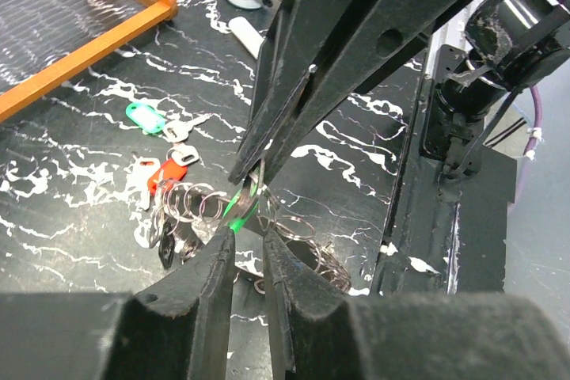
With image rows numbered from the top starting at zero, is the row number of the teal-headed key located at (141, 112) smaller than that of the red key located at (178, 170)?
yes
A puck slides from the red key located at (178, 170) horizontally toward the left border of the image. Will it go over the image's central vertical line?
no
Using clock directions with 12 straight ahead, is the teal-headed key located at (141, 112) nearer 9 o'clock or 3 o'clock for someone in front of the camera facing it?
3 o'clock
